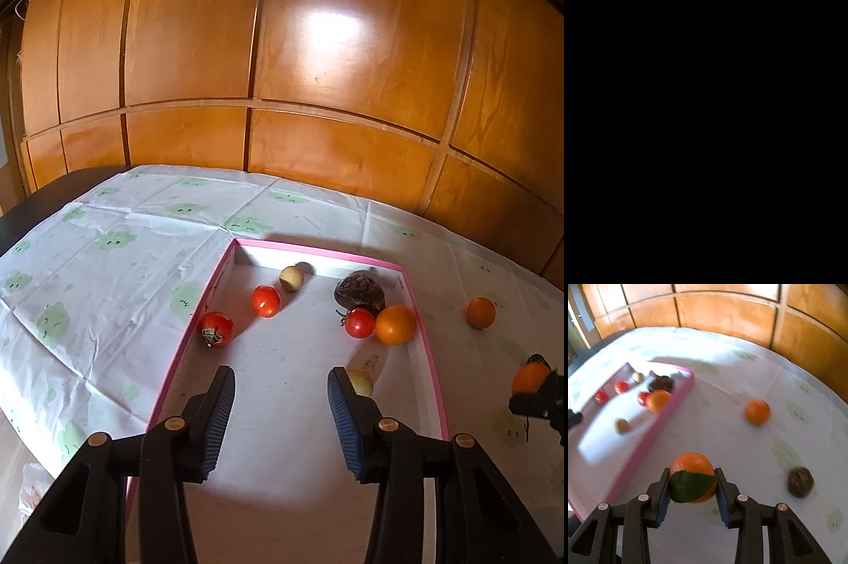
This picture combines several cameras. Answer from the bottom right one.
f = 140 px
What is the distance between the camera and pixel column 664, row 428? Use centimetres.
19.9 cm
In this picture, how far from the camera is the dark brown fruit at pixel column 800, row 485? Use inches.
5.4 in
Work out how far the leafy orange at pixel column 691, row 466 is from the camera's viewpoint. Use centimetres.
9.5 cm
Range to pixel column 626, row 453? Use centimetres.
17.5 cm
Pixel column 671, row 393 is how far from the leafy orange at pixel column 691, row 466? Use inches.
6.7 in
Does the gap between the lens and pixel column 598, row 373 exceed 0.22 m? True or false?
true
